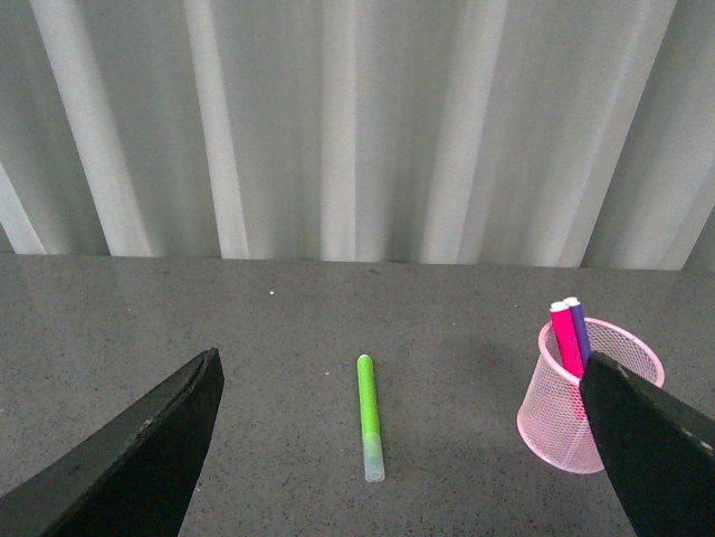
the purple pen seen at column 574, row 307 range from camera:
354 millimetres
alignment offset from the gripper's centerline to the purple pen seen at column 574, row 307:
Right 165 millimetres, down 129 millimetres
